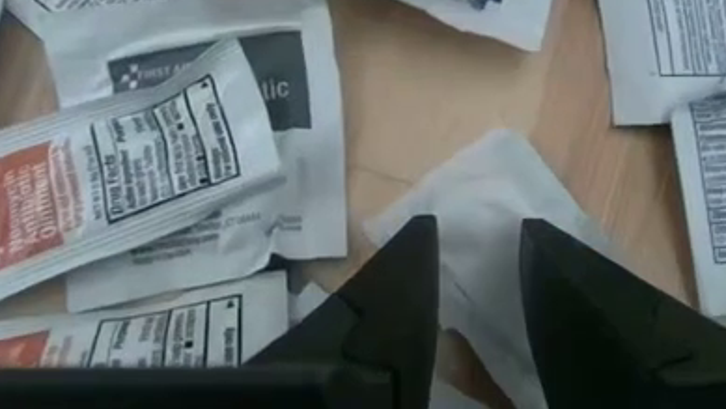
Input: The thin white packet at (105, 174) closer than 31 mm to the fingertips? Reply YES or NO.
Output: NO
